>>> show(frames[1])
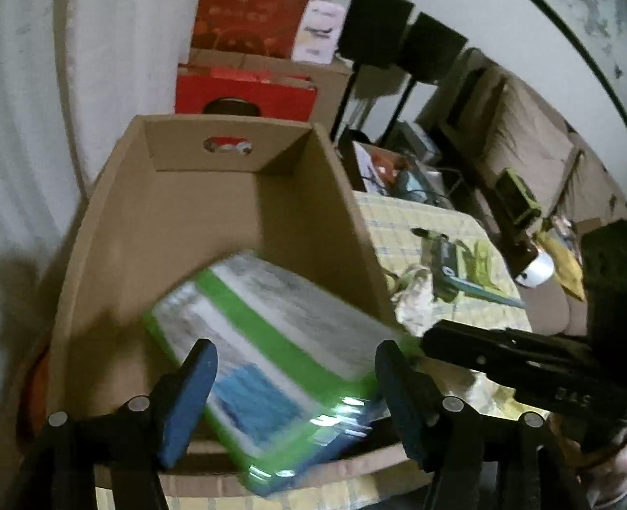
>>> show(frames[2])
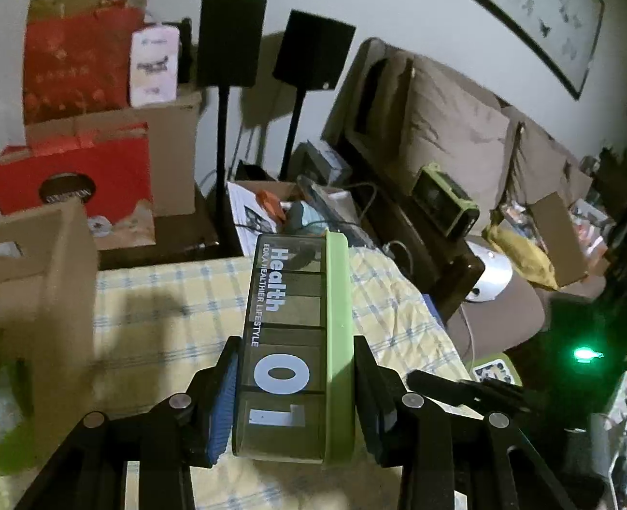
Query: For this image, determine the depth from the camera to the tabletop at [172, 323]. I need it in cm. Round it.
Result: Roughly 25 centimeters.
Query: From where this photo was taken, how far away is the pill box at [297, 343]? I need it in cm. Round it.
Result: Roughly 11 centimeters.
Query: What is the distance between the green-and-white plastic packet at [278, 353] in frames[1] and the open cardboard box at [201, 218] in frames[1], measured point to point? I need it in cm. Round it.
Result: Roughly 21 centimeters.
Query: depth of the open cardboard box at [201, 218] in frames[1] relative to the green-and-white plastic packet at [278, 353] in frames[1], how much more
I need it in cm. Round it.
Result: Roughly 14 centimeters.
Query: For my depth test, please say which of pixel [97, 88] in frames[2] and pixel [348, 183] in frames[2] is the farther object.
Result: Pixel [348, 183] in frames[2].
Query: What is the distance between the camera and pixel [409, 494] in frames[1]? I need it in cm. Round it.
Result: Roughly 20 centimeters.
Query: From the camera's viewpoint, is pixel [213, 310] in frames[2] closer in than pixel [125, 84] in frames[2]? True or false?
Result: True.
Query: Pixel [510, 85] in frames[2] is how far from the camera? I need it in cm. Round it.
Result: Roughly 104 centimeters.
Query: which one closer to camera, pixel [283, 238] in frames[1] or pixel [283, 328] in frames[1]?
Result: Pixel [283, 328] in frames[1].
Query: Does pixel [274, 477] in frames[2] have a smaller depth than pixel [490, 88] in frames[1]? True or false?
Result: True.
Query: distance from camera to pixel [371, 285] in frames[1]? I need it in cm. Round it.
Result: Roughly 22 centimeters.
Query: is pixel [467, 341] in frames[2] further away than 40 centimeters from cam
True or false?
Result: True.
